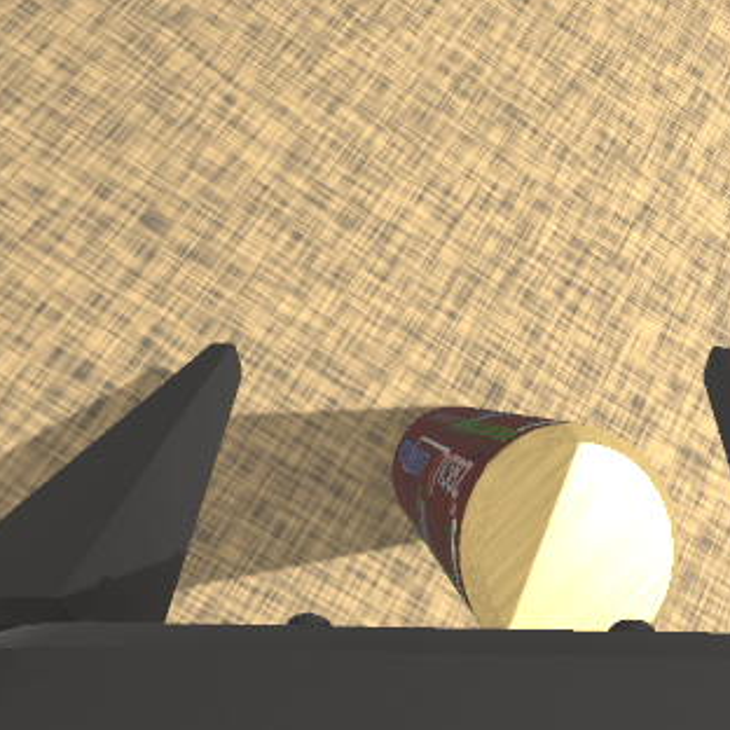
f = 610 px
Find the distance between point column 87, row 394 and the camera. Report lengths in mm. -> 262 mm, roughly.
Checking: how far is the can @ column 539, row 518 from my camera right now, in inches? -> Its depth is about 5.4 in.
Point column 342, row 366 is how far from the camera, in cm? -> 26.9 cm.
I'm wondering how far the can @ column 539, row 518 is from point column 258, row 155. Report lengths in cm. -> Close to 20.1 cm.
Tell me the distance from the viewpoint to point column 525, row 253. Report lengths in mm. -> Approximately 277 mm.
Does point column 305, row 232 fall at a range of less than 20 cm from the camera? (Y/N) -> N
